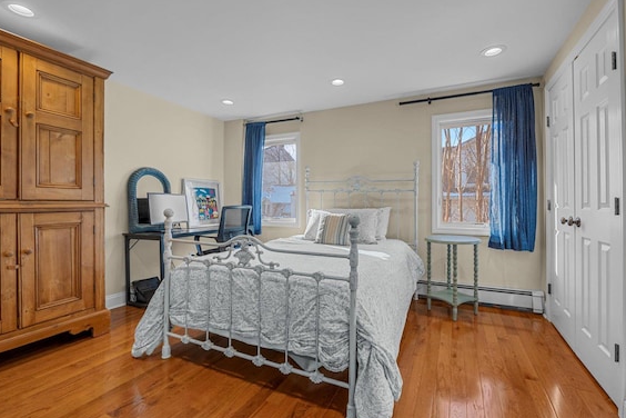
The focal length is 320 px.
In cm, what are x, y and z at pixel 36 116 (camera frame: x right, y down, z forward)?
(-200, -67, 236)

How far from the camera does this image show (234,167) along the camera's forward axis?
4.83 metres

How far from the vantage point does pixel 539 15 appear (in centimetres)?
208

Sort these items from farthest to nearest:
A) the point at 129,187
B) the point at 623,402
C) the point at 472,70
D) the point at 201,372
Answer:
the point at 129,187 → the point at 472,70 → the point at 201,372 → the point at 623,402

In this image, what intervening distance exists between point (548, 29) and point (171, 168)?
4.03 m

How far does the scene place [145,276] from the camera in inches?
146

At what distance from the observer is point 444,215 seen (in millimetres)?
3568

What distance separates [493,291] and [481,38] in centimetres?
245

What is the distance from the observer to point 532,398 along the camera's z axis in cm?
175

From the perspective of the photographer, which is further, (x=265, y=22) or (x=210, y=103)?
(x=210, y=103)

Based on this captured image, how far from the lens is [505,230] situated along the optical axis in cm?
310

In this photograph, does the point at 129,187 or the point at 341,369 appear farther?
the point at 129,187

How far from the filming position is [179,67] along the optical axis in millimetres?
2999

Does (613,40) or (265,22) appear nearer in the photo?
(613,40)

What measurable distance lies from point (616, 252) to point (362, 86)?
2.58 m

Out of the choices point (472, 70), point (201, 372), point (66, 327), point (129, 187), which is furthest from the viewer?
point (129, 187)

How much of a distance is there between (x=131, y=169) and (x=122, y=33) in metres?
1.56

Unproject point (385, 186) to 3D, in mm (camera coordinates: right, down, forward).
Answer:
(888, -278, 3801)

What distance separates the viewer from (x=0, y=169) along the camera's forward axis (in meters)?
2.20

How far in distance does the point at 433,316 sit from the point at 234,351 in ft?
6.50

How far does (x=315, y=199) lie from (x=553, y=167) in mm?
2595

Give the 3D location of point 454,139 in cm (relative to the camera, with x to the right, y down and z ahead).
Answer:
(162, -79, 353)

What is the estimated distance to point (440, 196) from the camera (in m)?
3.55
